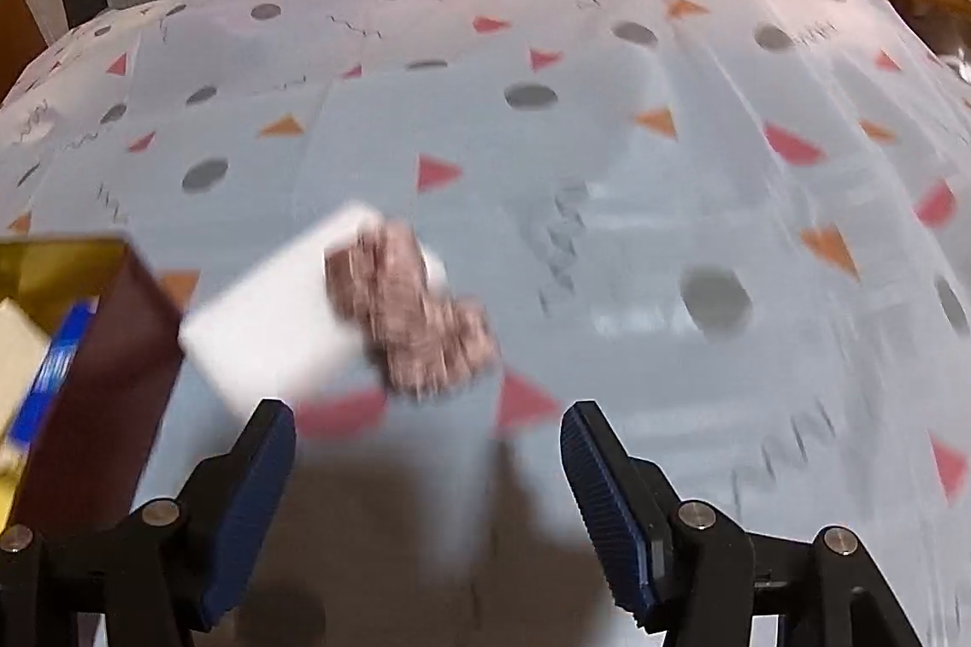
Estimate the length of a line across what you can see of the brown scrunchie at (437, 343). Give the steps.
Actual size ≈ 6.1 cm
Edges: (356, 239), (463, 382)
Size in pixels = √((463 - 356)² + (382 - 239)²) = 179 px
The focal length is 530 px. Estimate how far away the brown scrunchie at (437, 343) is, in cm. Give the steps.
Distance from the camera = focal length × actual size / size in pixels = 530 × 6.1 / 179 = 18.1 cm
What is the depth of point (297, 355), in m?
0.181
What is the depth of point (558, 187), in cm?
24.4
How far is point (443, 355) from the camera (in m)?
0.173
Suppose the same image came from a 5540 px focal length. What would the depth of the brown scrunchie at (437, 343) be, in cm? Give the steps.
Distance from the camera = focal length × actual size / size in pixels = 5540 × 6.1 / 179 = 188.8 cm
